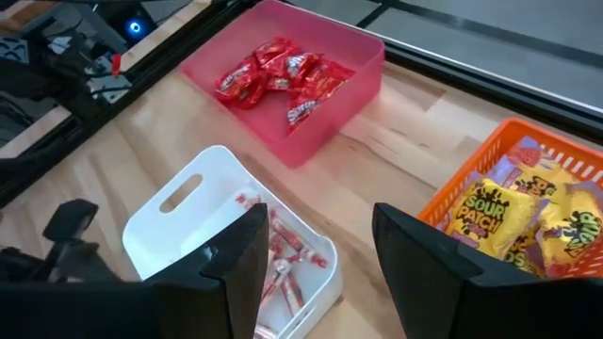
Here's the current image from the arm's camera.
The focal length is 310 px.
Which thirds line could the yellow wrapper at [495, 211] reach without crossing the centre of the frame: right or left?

Right.

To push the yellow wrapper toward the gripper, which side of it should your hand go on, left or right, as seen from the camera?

Right.

